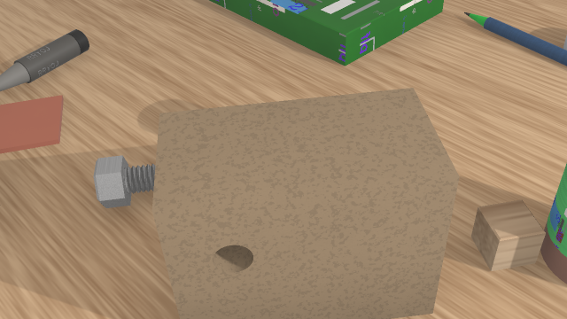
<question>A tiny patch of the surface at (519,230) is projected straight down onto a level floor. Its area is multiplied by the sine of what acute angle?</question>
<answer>88°</answer>
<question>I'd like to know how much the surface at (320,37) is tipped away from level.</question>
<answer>90°</answer>
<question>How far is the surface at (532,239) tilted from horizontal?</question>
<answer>89°</answer>
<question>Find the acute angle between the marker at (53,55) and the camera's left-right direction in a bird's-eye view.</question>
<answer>55°</answer>
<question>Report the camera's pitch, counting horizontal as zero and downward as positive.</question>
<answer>40°</answer>
